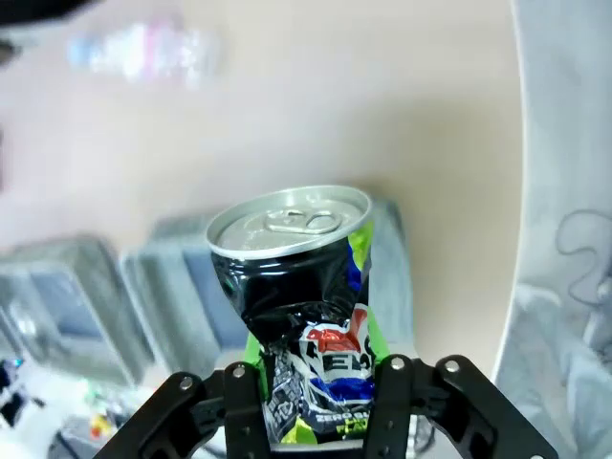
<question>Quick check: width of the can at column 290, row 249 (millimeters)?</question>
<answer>54 millimeters</answer>
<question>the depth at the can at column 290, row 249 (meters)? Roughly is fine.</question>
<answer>0.11 meters</answer>
